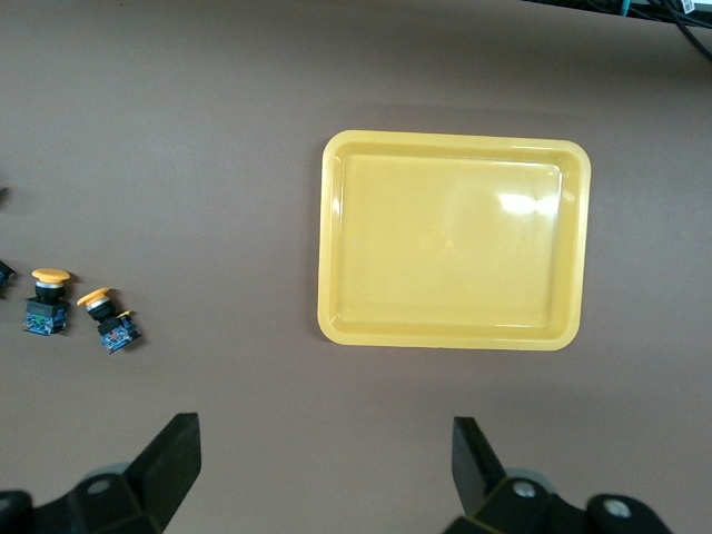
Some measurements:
What does the yellow tray measure across?

about 33.3 centimetres

Give me the range from the camera to the yellow tray.

about 56.0 centimetres

